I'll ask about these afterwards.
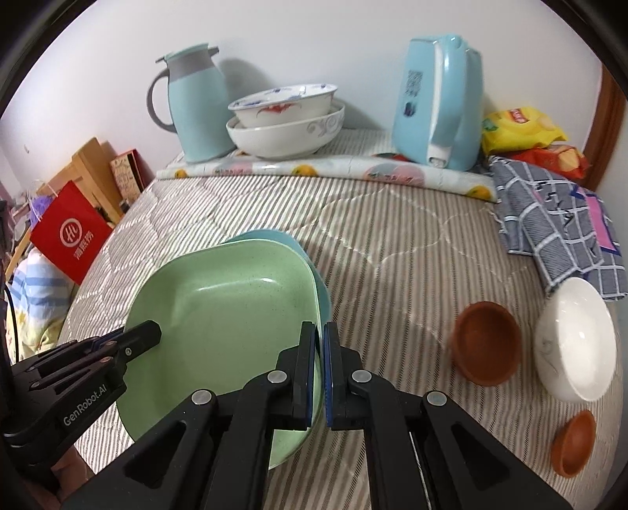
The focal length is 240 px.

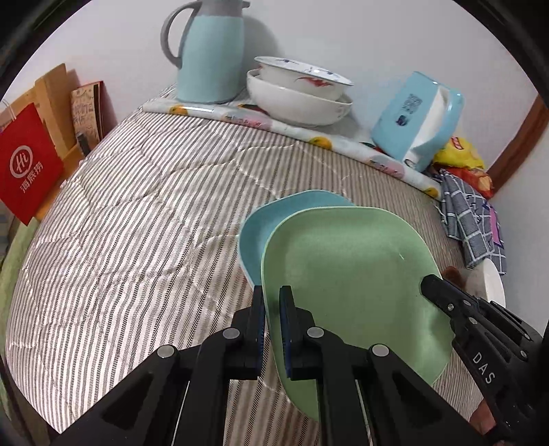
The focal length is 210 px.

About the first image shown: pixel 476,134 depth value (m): 0.258
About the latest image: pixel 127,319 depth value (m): 0.146
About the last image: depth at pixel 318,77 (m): 0.230
